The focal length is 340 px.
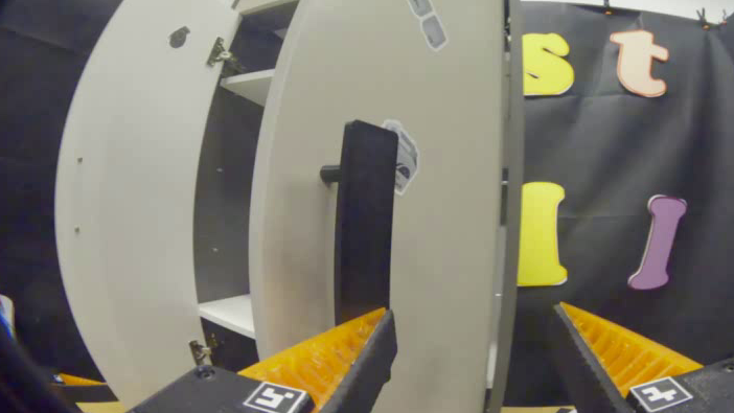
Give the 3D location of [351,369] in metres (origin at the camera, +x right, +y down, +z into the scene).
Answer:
(-0.009, 0.064, 0.105)

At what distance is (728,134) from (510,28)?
800mm

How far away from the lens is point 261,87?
1.756 ft

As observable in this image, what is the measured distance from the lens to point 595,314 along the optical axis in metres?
0.649

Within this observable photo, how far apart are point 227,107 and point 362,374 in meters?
0.588

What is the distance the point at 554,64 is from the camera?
71.3 centimetres

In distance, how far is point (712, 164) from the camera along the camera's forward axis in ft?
1.644

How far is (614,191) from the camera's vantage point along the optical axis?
0.632 m

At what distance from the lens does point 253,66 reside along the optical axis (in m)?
0.585

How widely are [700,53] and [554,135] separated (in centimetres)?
61.0

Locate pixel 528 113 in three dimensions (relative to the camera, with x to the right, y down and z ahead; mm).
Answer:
(399, -268, 736)

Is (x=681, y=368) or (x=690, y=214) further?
(x=690, y=214)

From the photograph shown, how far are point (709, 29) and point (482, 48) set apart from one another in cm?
103.9

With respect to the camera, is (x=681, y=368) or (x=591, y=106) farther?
(x=591, y=106)

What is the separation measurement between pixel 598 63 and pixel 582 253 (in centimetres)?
59.3

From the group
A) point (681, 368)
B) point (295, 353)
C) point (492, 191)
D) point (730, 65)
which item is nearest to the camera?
point (681, 368)

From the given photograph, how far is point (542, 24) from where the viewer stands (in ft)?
2.455

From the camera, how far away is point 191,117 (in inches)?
19.11

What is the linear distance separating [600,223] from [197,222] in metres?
0.855

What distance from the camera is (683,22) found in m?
0.522

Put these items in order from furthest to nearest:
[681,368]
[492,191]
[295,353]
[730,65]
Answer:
1. [730,65]
2. [492,191]
3. [295,353]
4. [681,368]

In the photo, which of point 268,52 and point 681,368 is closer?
point 681,368

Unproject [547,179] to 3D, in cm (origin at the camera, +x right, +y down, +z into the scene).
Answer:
(42.5, -7.0, 70.5)
